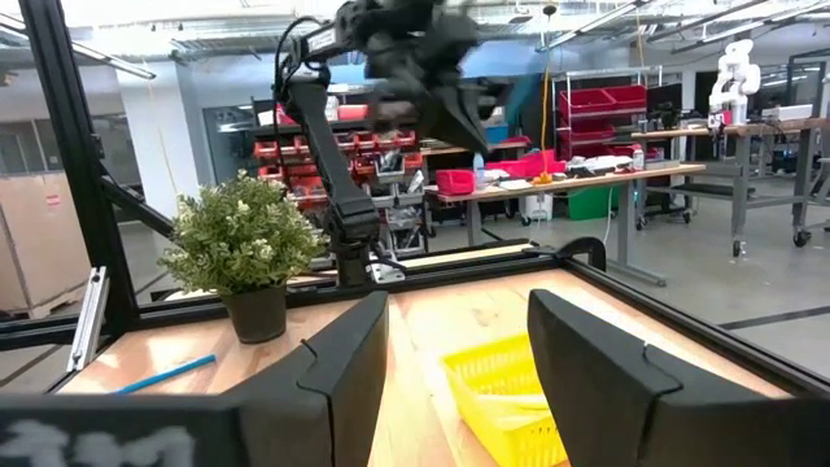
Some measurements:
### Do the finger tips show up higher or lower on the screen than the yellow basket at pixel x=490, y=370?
higher

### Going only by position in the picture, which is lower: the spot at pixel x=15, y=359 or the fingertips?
the spot at pixel x=15, y=359

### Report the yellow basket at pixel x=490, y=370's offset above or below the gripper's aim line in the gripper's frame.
19.6 cm down

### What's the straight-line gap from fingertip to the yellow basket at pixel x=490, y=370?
30.0 cm

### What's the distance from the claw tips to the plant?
45.0 cm

